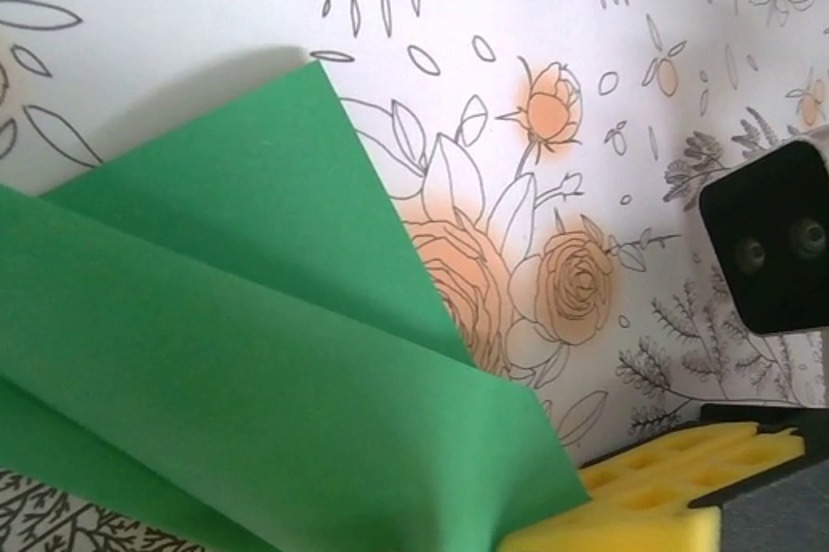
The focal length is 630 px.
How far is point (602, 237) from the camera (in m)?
0.148
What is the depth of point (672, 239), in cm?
16.7
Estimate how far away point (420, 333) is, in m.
0.109
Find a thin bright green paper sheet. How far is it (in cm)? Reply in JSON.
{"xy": [183, 370], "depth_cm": 7.7}
